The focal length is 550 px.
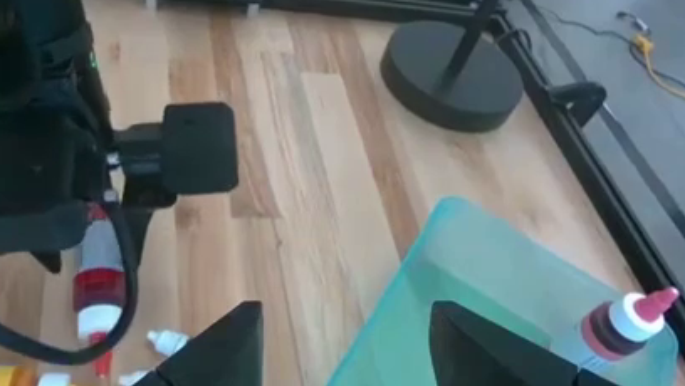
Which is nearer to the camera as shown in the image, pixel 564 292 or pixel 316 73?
pixel 564 292

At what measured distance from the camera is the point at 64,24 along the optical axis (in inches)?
9.01

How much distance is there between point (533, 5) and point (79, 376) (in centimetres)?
286.5

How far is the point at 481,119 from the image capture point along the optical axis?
1.848 ft

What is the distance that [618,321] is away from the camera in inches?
13.66

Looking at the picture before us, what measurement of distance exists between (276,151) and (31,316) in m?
0.236

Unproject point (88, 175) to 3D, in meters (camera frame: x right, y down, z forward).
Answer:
(-0.110, -0.008, 0.228)

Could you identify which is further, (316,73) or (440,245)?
(316,73)

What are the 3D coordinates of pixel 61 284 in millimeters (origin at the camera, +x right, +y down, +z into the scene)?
(-188, 61, 345)

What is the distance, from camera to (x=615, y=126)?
7.560 feet

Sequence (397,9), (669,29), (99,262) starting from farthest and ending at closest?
1. (669,29)
2. (397,9)
3. (99,262)

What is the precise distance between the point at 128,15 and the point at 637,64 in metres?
2.686

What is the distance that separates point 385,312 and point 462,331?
1.056 ft

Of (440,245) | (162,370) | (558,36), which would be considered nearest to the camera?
(162,370)

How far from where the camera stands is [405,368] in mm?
381

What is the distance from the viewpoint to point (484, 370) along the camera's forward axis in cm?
8.2

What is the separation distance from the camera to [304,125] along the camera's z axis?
0.512 m

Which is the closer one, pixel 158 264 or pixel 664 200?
pixel 158 264

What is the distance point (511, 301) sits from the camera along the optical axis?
44.2cm

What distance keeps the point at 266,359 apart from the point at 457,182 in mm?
258

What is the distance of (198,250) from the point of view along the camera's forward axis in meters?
0.392

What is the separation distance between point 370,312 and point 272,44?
0.314m

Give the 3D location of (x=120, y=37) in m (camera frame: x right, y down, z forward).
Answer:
(-0.215, -0.150, 0.518)
